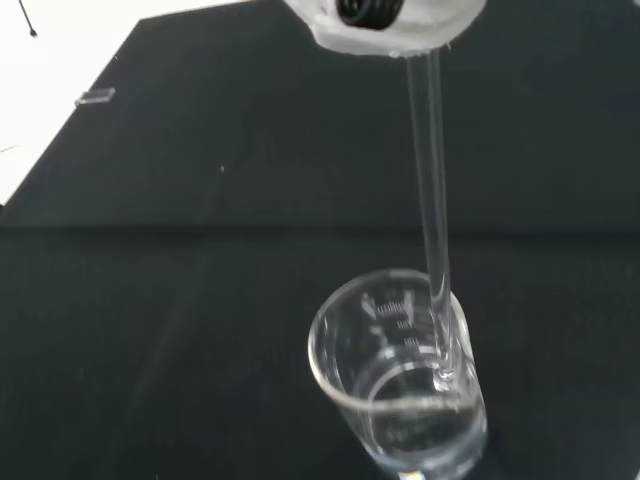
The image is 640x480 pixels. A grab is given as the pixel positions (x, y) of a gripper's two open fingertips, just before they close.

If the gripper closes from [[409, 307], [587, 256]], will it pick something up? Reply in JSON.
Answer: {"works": false, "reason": "finger_hits_object"}

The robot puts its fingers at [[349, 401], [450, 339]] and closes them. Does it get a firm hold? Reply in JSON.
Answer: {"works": false, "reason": "too_narrow"}

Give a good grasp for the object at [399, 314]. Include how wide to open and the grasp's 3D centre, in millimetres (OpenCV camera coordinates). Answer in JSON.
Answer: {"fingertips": [[305, 403], [491, 330]], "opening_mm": 90, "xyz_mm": [34, 57, 277]}

